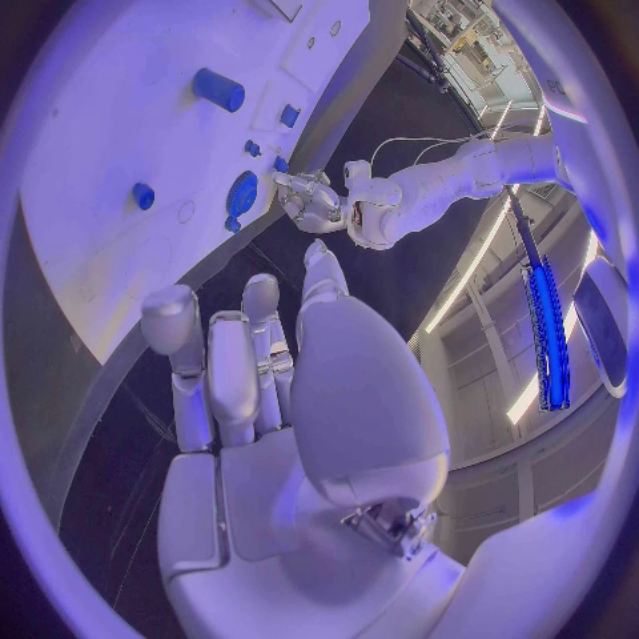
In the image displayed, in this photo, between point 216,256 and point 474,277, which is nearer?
point 216,256

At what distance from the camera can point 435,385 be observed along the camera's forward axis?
1807mm

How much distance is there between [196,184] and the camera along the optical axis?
0.136 meters

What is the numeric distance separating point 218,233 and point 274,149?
0.142 m

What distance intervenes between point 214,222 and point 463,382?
9.981ft

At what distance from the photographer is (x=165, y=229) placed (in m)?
0.135

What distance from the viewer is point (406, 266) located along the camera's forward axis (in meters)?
1.075

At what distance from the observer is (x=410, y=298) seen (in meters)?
1.160

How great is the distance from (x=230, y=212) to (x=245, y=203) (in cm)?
2.5

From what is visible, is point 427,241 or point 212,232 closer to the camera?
point 212,232

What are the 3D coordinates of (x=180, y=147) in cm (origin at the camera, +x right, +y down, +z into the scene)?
(-10.2, -10.5, 8.9)

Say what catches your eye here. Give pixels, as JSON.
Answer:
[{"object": "white task board", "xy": [95, 175]}, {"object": "cylinder", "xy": [218, 89]}]

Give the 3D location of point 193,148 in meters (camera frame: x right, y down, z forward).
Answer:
(-0.101, -0.115, 0.104)

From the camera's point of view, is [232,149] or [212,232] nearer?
[232,149]

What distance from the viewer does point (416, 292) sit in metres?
1.140

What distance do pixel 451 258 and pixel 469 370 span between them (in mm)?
1808

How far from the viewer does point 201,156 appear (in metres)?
0.120

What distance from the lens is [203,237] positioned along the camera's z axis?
0.210m
